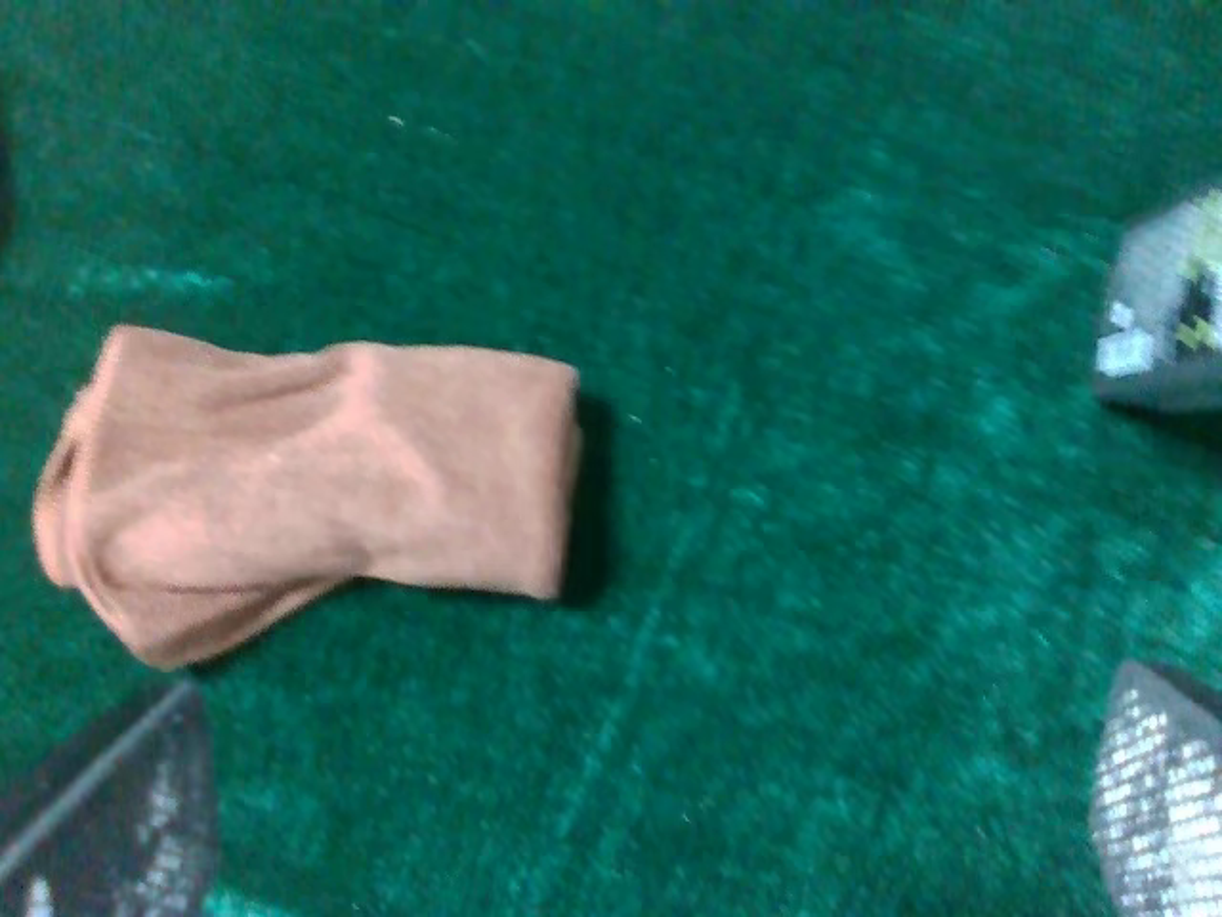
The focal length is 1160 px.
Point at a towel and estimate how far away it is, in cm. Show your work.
Location: (316, 488)
Endpoints: (38, 490), (567, 523)
Span in pixels = sqrt((567 - 38)**2 + (523 - 490)**2) = 530 px
True span ~ 17.5 cm
Depth = focal length * true span / span in pixels = 1160 * 17.5 / 530 = 38.3 cm
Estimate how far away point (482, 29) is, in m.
0.413
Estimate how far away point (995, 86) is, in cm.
42.0
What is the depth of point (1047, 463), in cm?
41.8
